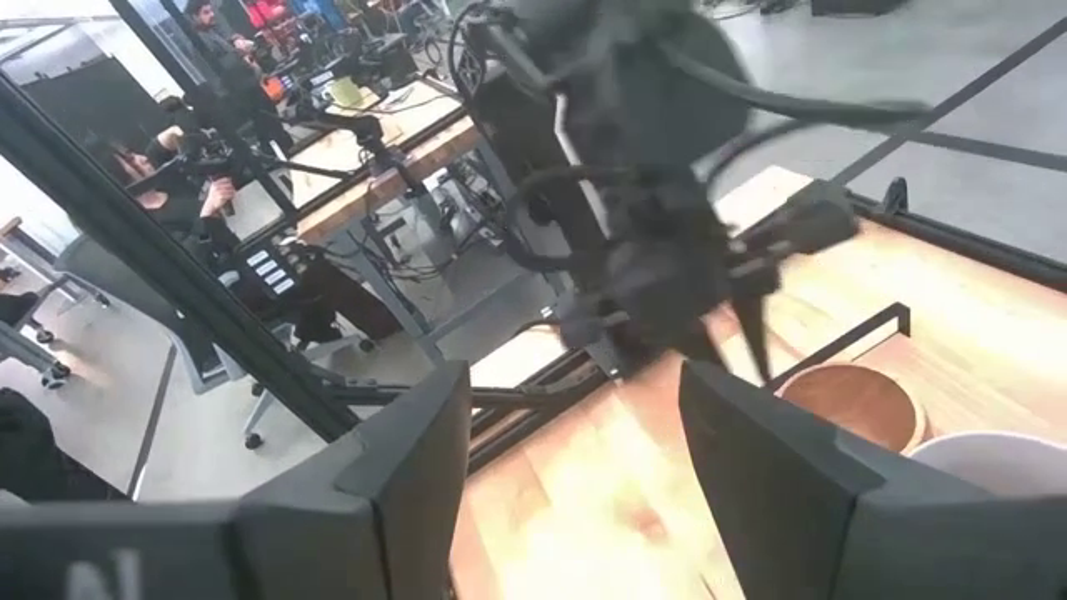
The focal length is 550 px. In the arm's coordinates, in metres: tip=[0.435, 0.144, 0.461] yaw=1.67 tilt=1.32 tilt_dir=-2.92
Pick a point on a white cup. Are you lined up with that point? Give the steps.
White cup: at (1012, 464)
Spot straight below the gripper: below the image
Offset right in the image ≈ 0.143 m
Offset up in the image ≈ 0.102 m
Image right, in the arm's axes = (cos(yaw), sin(yaw)) = (cos(1.67), sin(1.67)) = (-0.099, 0.995)
Image up, in the arm's axes = (-sin(yaw), cos(yaw)) = (-0.995, -0.099)
Move = offset right × image right + offset up × image up = 0.143 × (-0.099, 0.995) + 0.102 × (-0.995, -0.099) = (-0.116, 0.132) m
Target = tip + move = (0.435, 0.144) + (-0.116, 0.132) = (0.319, 0.276) m
Length of the move = √((-0.116)² + 0.132²) = 0.176 m
Lined up (within 0.02 m)? 0.176 ≥ 0.02, so no
